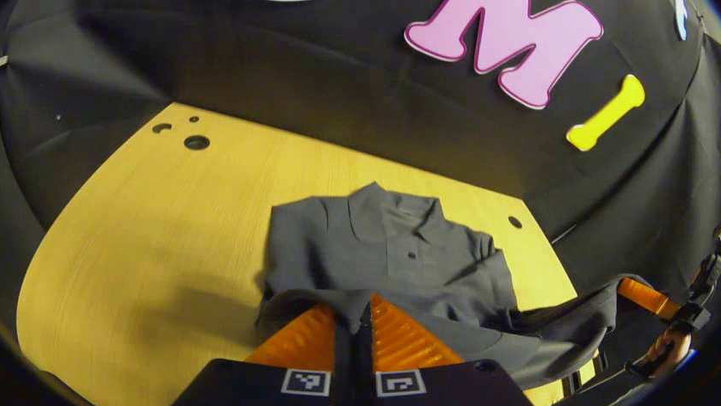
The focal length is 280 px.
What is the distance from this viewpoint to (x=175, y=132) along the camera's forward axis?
1.534 ft

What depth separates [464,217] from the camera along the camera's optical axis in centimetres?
63.5

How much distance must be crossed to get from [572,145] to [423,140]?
1.496 ft

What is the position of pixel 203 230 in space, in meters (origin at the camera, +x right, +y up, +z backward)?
(-0.227, -0.051, -0.353)

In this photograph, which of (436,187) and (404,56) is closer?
(404,56)

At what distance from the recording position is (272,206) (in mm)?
444

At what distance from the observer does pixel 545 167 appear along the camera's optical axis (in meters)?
0.680

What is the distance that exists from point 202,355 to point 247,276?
141 mm

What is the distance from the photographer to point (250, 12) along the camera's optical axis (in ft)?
1.042

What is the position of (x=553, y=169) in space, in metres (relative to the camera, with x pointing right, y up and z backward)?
(0.592, 0.103, -0.687)

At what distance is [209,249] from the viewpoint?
1.106ft

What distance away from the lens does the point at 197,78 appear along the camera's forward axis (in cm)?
44.0

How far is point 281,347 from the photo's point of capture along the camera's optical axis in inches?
3.63

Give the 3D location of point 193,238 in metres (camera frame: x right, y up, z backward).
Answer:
(-0.235, -0.062, -0.336)

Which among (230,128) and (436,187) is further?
(436,187)

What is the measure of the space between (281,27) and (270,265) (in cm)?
42.7

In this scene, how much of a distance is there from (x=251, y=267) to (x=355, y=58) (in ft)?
1.371

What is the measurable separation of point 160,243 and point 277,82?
0.385 metres

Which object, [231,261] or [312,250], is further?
[312,250]

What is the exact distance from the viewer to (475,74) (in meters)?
0.435

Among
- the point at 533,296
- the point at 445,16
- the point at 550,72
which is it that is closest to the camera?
the point at 445,16

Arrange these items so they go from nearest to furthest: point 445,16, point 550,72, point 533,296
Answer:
point 445,16 < point 550,72 < point 533,296

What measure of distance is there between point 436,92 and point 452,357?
0.513m
